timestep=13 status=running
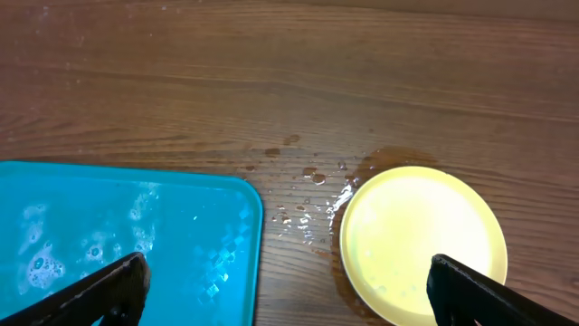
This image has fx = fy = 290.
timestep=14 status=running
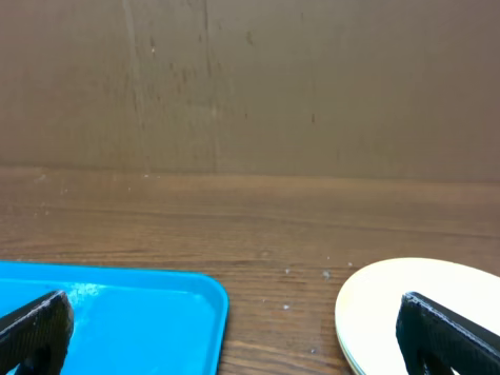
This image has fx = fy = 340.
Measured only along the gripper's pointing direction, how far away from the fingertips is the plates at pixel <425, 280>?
19.5cm forward.

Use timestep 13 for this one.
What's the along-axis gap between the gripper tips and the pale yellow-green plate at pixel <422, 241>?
The pale yellow-green plate at pixel <422, 241> is 21.5cm ahead.

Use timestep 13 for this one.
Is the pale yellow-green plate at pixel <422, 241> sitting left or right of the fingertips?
right

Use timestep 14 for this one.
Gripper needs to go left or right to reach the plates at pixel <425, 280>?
I'm going with right.

